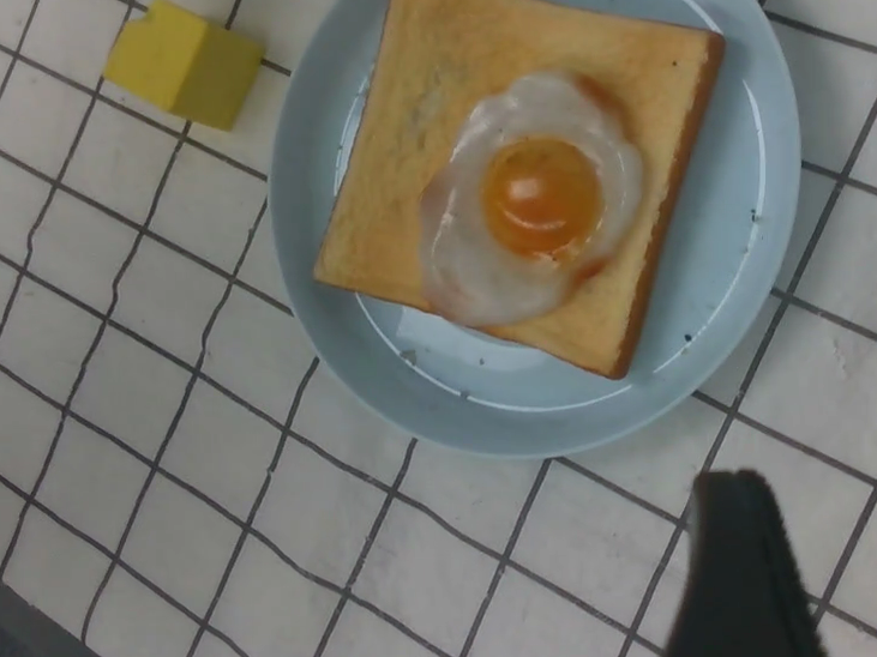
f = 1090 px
**Question:** Find the true width of the fried egg at pixel (529, 200).
**Answer:** Looks like 8.5 centimetres.

